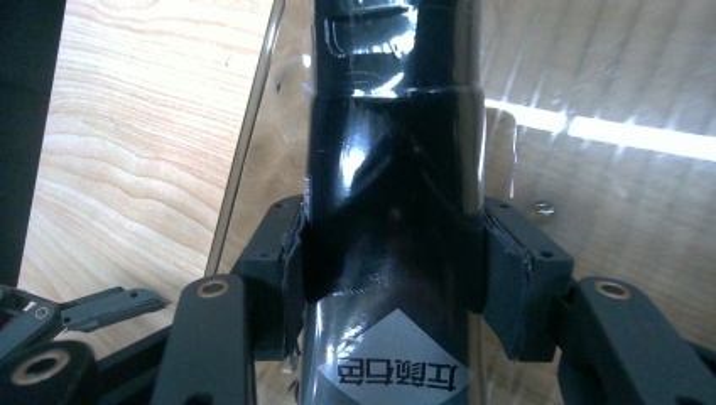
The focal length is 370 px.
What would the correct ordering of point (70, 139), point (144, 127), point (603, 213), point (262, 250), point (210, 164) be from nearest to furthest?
point (262, 250) < point (603, 213) < point (210, 164) < point (144, 127) < point (70, 139)

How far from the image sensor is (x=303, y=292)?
81mm

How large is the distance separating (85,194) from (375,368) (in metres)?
0.282

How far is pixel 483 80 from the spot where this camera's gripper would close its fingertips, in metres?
0.074

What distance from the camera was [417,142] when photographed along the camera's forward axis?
73 mm

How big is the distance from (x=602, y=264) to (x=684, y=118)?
0.053 meters

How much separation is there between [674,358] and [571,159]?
9.4cm

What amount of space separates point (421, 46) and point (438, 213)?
0.033 meters

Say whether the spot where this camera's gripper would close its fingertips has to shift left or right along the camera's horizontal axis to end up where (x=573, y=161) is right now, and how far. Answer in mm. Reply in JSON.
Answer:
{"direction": "right", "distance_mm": 68}

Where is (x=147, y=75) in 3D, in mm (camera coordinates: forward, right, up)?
(233, -134, 81)

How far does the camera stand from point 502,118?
140 mm

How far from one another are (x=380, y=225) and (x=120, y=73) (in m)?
0.253

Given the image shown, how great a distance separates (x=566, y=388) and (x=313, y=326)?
0.165 feet

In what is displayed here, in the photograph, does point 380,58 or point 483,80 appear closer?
point 380,58

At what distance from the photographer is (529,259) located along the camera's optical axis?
0.070 metres

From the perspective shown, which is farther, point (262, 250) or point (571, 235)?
point (571, 235)

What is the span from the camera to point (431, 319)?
7.5 centimetres

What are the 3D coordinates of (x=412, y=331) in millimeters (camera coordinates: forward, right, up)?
(75, 11, -26)

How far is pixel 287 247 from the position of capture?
0.074m

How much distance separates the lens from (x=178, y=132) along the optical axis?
0.727 ft

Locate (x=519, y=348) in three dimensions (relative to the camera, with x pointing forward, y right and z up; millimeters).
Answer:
(73, 32, -29)

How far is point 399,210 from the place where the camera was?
0.075m

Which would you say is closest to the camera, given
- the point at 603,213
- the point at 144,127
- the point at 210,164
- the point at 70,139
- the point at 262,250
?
the point at 262,250

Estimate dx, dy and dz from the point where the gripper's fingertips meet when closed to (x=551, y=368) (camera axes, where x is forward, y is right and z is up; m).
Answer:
(0.016, 0.060, -0.052)

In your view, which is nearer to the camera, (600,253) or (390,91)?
(390,91)

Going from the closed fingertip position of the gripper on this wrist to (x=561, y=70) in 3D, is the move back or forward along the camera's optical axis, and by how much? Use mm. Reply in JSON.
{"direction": "forward", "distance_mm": 18}

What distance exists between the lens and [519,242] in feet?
0.245
